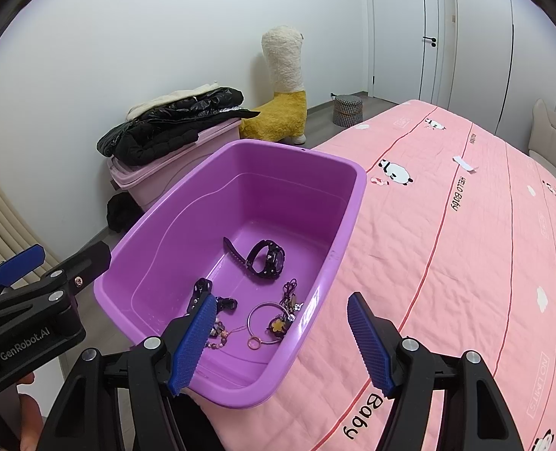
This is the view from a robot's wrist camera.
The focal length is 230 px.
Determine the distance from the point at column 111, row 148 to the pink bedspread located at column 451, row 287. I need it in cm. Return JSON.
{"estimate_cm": 131.7}
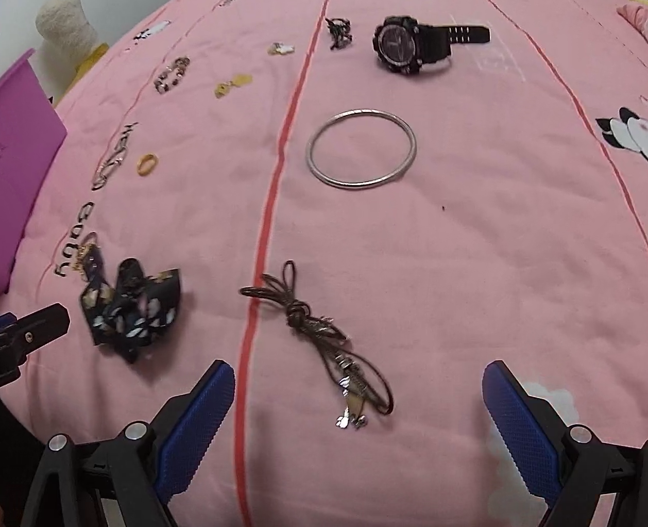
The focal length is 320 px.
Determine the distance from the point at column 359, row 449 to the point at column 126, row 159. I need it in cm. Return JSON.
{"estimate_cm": 32.6}
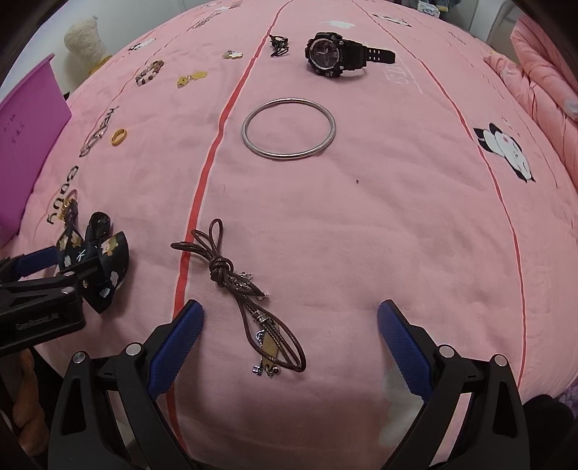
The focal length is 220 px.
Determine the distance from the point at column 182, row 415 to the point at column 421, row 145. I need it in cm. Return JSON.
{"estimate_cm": 25.2}
